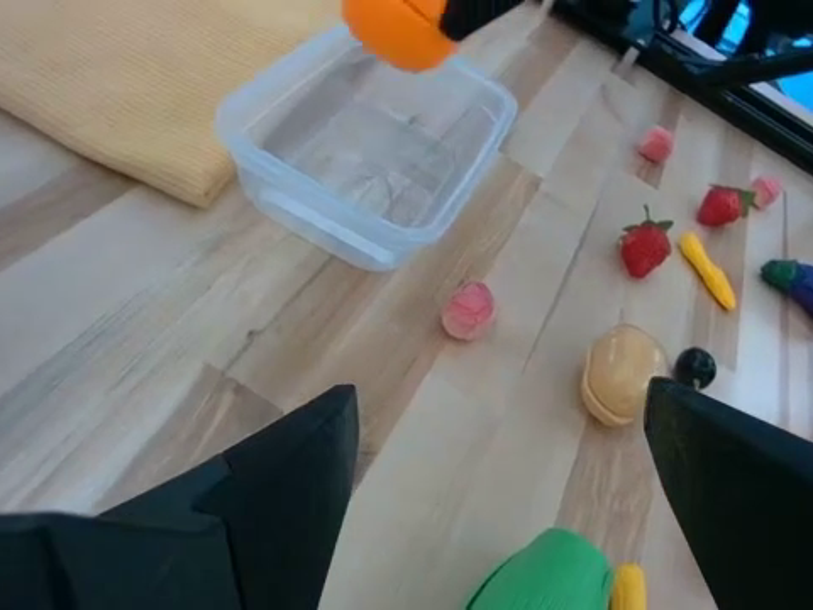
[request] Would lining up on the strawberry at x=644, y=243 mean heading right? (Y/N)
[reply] Y.
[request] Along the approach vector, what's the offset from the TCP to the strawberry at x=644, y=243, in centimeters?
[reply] 27.0 centimeters more.
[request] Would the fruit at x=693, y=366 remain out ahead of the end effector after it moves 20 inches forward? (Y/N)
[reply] N.
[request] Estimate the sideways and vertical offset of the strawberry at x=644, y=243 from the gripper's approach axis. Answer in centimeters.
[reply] It's 12.1 centimeters to the right and 2.8 centimeters down.
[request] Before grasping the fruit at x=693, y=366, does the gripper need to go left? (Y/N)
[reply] N.
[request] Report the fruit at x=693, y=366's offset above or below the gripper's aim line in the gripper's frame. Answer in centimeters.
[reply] The up/down move of the end effector in its own frame that lines it up with the fruit at x=693, y=366 is 8.8 centimeters down.
